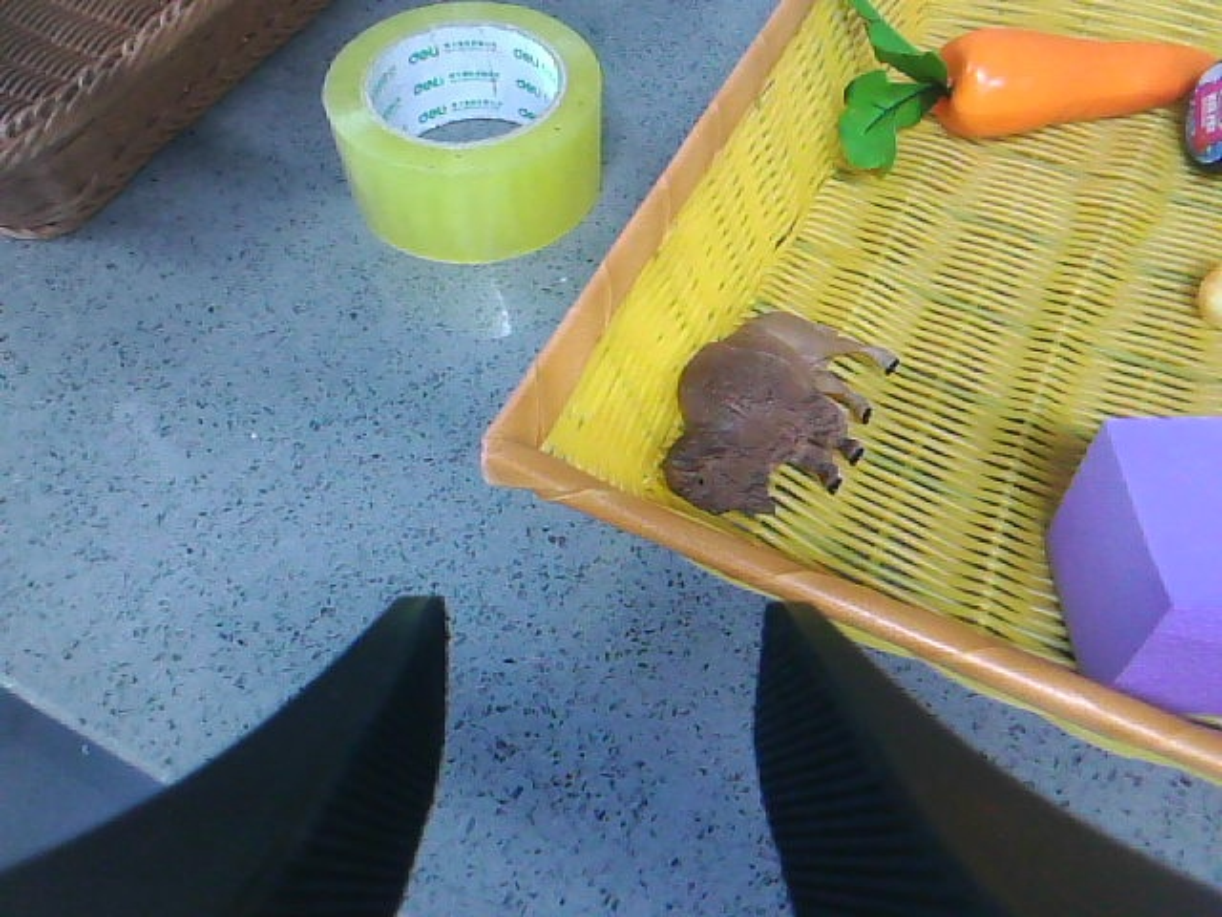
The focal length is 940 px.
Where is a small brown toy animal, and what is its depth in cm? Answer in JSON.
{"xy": [764, 411], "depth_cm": 28.9}
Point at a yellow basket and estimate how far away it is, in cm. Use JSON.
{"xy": [631, 251], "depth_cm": 28.0}
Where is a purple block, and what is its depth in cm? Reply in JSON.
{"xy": [1146, 566], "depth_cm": 23.4}
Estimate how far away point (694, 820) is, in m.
0.26
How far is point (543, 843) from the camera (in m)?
0.26
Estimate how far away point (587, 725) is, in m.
0.28
